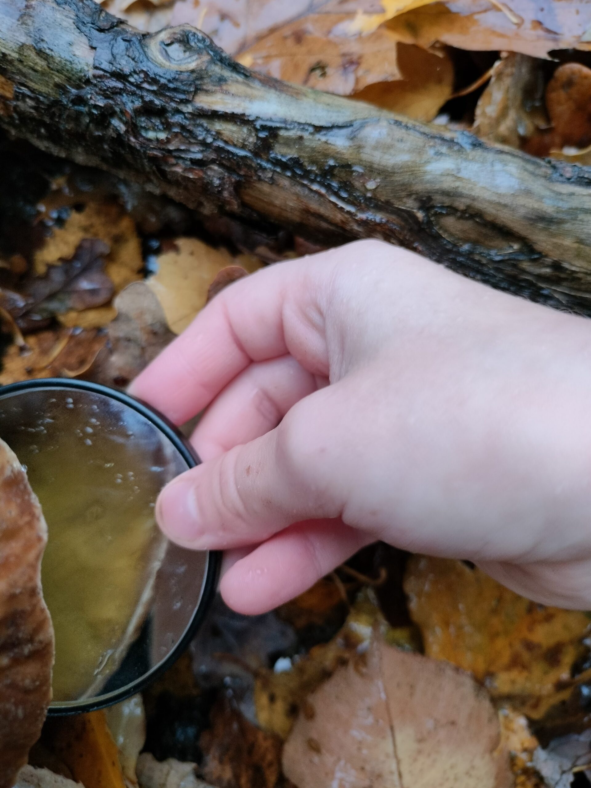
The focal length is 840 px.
Query: How far away from the viewer does the knot in wood at (177, 48) sit? Give it in meters.
Result: 0.307m
Query: Figure out whether point (178, 11) or point (393, 421) is nearer the camera.
Result: Point (393, 421)
Query: Along the viewing direction, how far away is point (461, 625)? Give it in meters.
Result: 0.346m
Query: What's the z-distance of point (399, 299) from the camera? Give it in meters.
Result: 0.275m
Query: need distance point (399, 299) to the knot in wood at (177, 48)
Give it in meters.
Result: 0.126m
